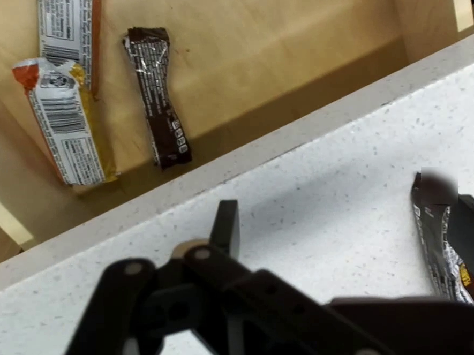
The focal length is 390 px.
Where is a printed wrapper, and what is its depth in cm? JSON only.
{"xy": [59, 95], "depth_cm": 28.2}
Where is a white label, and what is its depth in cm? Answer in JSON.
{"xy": [75, 10], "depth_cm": 28.4}
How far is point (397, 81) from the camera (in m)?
0.243
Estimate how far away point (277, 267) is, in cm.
26.2
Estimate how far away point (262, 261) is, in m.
0.257
